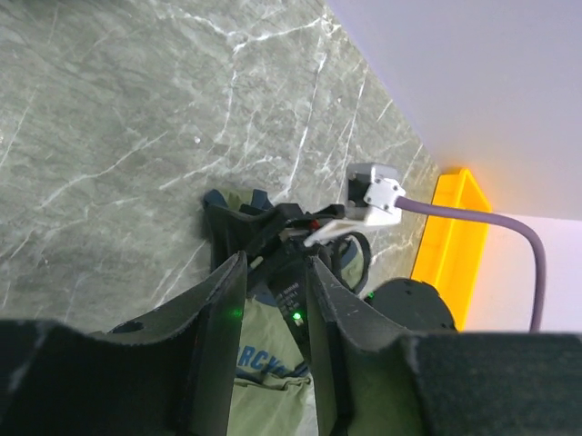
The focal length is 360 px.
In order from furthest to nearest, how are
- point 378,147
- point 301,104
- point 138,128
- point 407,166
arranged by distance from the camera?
point 407,166 > point 378,147 > point 301,104 > point 138,128

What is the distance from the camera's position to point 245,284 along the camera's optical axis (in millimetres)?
152

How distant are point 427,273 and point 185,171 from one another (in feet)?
1.859

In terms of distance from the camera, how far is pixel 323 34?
1.618 feet

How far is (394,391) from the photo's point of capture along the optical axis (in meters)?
0.041

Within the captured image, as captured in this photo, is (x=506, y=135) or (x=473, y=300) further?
(x=473, y=300)

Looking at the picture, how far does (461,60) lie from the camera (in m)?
0.507

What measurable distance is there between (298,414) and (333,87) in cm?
49.2

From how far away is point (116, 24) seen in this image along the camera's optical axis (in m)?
0.309

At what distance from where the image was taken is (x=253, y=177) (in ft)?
1.430

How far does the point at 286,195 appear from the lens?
0.480 metres

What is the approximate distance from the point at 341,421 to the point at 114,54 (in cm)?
34.5

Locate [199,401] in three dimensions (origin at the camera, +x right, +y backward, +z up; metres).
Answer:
(-0.020, -0.080, -0.041)

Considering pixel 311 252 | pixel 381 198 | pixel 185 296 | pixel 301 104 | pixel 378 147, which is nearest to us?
pixel 185 296

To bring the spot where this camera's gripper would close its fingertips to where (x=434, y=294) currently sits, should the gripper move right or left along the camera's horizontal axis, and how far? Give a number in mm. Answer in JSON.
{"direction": "right", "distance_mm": 93}

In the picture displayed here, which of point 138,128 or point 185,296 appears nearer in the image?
point 185,296

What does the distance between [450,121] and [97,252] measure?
1.997 ft

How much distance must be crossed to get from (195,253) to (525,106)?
539 millimetres

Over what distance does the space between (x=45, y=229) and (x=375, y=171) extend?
266 millimetres

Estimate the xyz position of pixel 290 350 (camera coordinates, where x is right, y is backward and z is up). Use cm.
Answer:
(0.1, -51.8, -19.0)

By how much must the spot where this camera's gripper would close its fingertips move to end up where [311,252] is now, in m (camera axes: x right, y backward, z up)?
(0.022, -0.118, -0.006)

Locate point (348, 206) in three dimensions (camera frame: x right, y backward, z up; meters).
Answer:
(0.042, -0.251, 0.010)

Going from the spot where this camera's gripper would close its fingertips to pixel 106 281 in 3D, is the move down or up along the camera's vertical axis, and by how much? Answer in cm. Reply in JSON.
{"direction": "down", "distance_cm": 3.9}

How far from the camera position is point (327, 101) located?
516mm

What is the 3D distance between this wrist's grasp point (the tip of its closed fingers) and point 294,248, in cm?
10.7

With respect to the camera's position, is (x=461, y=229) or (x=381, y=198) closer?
(x=381, y=198)

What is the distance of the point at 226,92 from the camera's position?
0.396 metres
